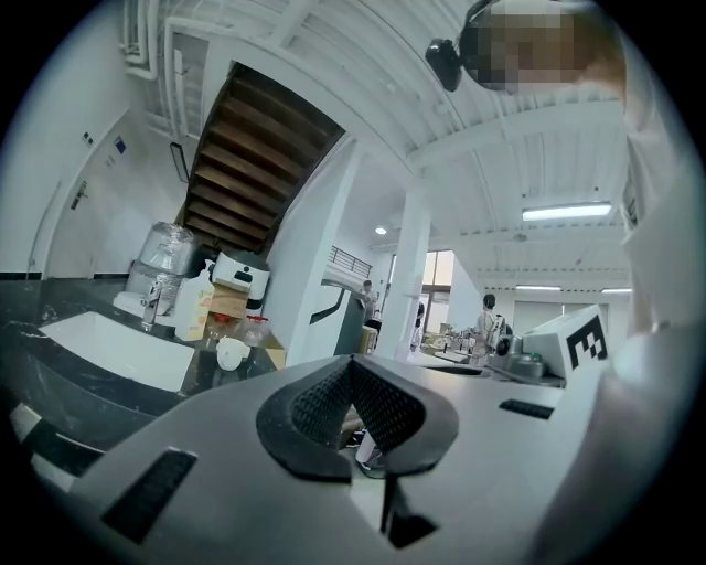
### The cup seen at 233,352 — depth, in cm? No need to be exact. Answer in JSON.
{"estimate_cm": 40}

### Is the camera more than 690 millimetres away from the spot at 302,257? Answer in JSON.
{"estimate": true}

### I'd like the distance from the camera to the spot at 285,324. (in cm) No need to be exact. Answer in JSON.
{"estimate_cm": 112}

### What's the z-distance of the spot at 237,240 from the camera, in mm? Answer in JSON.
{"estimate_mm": 2193}

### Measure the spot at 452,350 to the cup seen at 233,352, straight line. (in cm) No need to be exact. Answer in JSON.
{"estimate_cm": 421}

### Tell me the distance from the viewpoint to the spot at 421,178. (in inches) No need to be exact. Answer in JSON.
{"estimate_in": 68}

